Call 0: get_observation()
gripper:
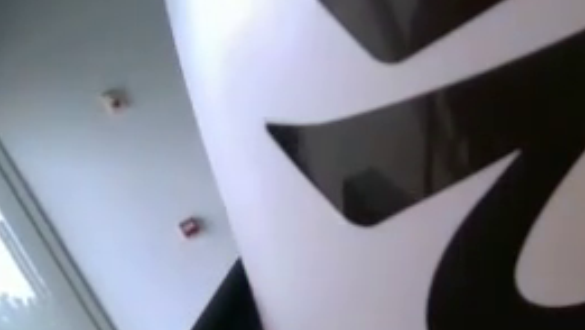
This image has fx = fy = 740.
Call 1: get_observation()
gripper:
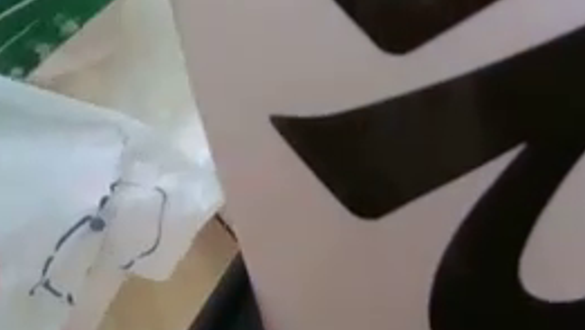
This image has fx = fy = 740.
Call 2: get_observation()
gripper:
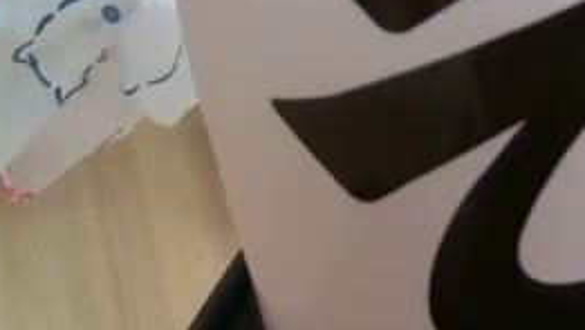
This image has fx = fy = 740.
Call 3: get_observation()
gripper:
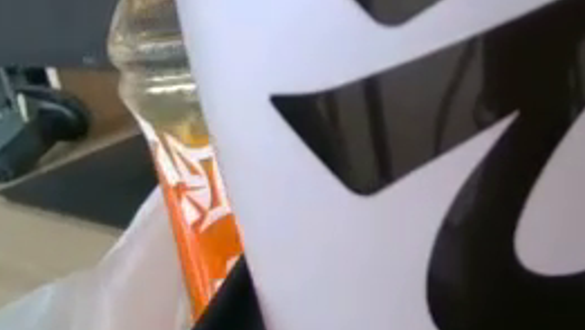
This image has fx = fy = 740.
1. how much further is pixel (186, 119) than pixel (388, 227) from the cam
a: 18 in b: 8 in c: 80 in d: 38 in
b
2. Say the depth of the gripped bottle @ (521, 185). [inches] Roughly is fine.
2 in
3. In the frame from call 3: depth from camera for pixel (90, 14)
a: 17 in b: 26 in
b
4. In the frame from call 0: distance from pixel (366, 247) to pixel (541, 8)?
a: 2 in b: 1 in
b
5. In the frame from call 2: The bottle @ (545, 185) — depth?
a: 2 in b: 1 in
a
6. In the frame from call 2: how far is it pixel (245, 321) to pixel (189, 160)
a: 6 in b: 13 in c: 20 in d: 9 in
b
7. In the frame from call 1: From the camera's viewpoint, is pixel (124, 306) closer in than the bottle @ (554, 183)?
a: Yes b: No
b
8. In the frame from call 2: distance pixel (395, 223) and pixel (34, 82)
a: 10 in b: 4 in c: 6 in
c
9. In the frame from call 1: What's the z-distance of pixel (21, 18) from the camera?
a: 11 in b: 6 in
a
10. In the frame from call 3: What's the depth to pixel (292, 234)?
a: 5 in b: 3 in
b
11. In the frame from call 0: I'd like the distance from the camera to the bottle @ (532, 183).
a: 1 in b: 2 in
b
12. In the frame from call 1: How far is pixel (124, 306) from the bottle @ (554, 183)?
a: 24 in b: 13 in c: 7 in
b
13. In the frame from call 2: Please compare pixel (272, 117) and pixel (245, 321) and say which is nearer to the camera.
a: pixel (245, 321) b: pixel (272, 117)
b
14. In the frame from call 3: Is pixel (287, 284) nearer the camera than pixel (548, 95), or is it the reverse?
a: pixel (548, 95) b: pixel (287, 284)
a
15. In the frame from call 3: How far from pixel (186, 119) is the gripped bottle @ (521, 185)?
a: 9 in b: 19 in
a
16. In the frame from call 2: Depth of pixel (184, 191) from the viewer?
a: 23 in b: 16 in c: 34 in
b
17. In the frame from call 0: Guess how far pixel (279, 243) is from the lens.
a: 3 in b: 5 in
a
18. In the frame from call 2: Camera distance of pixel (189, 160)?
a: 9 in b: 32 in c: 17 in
c
